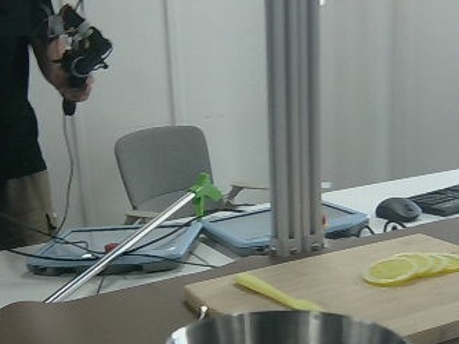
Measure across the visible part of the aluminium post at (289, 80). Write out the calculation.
Real span ≈ 6.1 cm
Endpoints: (267, 80), (318, 80)
Apparent span = 318 - 267 = 51 px
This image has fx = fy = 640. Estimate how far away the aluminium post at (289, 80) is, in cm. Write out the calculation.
Depth = focal length * real span / apparent span = 640 * 6.1 / 51 = 76.5 cm
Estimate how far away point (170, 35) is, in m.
2.65
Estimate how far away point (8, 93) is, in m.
1.52
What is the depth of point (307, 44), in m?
0.74
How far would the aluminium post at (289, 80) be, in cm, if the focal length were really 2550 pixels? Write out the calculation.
Depth = focal length * real span / apparent span = 2550 * 6.1 / 51 = 305.0 cm
